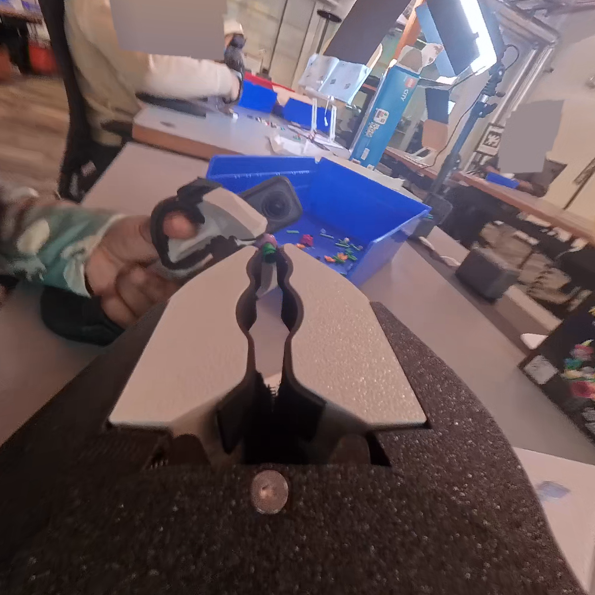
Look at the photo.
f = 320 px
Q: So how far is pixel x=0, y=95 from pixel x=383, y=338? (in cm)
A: 420.1cm.
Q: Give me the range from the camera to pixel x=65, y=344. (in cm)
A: 22.0cm.
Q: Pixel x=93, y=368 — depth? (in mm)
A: 73mm.
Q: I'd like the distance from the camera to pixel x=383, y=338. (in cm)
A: 8.6cm.
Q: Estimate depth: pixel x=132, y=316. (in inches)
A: 8.0in.
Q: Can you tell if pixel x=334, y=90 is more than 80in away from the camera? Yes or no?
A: No.
